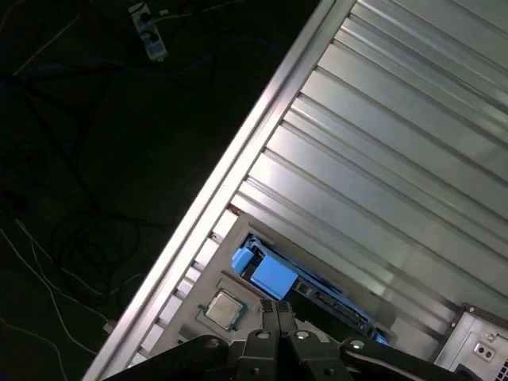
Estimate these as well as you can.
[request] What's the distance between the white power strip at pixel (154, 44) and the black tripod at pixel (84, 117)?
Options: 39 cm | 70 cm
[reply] 39 cm
